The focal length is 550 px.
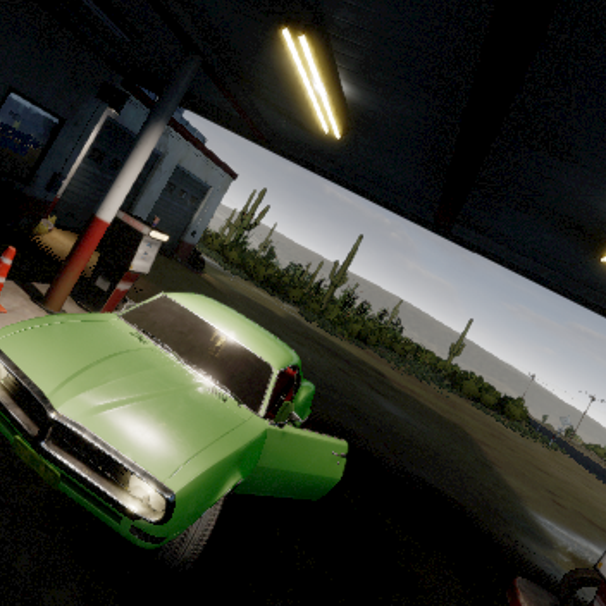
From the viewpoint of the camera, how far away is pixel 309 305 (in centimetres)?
4513

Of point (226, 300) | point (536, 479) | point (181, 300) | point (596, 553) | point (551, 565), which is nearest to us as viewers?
point (181, 300)

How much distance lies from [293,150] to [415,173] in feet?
10.5

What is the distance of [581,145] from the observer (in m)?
4.60

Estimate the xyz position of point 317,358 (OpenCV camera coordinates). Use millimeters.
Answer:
(347, 1691, 19008)

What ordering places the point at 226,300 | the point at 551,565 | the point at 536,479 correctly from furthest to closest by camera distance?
the point at 536,479 → the point at 226,300 → the point at 551,565

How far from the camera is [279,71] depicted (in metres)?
6.44

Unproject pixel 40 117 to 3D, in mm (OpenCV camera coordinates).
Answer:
(-5174, -3614, 9821)

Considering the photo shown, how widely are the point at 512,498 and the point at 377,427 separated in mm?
3928

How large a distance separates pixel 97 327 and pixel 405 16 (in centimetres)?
357

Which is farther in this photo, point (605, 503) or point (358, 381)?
point (605, 503)

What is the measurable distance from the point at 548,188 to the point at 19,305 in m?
6.15

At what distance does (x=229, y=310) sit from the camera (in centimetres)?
642

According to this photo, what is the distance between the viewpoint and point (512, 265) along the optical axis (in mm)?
9674

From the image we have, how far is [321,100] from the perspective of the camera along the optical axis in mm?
6376

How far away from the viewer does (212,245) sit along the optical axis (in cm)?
4987

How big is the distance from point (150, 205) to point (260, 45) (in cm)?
1231

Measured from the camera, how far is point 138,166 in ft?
22.4

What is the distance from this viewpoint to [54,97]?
9763 millimetres

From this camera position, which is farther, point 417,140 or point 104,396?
point 417,140

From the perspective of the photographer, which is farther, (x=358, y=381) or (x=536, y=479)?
(x=536, y=479)

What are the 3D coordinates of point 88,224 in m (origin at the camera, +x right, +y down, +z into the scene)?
(-2.82, -1.02, 6.84)

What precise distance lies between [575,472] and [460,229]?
30236 millimetres
